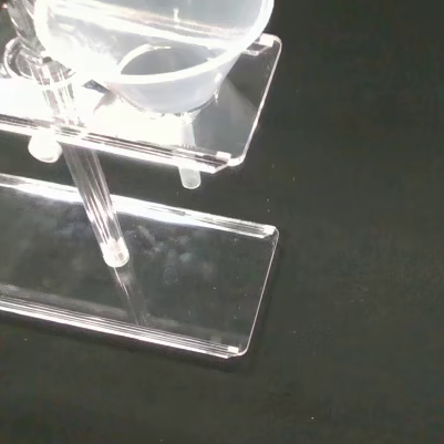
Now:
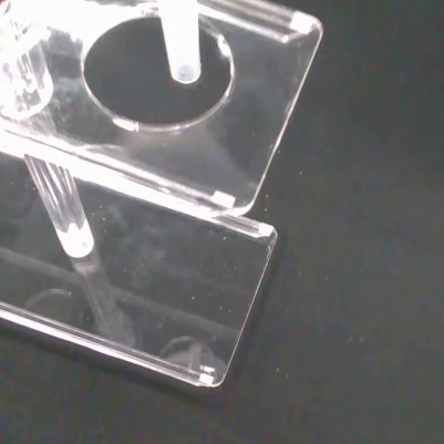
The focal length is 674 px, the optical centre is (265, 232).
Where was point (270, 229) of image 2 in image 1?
[273, 229]
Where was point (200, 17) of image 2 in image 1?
[194, 41]
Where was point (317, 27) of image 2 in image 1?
[278, 41]
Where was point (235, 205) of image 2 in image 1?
[231, 157]
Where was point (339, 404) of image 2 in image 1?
[346, 358]
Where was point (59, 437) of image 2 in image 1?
[117, 409]
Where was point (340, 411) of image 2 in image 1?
[348, 363]
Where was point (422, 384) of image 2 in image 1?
[414, 334]
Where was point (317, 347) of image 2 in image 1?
[322, 315]
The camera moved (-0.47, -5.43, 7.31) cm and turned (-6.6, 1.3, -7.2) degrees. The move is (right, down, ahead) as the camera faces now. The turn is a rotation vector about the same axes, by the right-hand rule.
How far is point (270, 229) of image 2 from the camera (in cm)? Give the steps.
Match in image 1: (273, 229)
Lens distortion: small
Without the rotation = (273, 229) rotated by (6.6, -1.3, 7.2) degrees = (263, 151)
Parallax in y = 151 − 229 = -78 px
Pixels from centre = 151 − 232 = -81 px
Depth = (focal length × move down − pixels from centre × move ahead) / parallax = (674 × (-5.43) − (-81) × 7.31) / (-78) = (-3659.82 − (-592.11)) / (-78) = -3067.71 / (-78) = 39.3 cm
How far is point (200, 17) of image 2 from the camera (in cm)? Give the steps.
Match in image 1: (194, 41)
Lens distortion: small
Without the rotation = (194, 41) rotated by (6.6, -1.3, 7.2) degrees = (206, -55)
Parallax in y = -55 − 17 = -72 px
Pixels from centre = -55 − 232 = -287 px
Depth = (focal length × move down − pixels from centre × move ahead) / parallax = (674 × (-5.43) − (-287) × 7.31) / (-72) = (-3659.82 − (-2097.97)) / (-72) = -1561.85 / (-72) = 21.7 cm
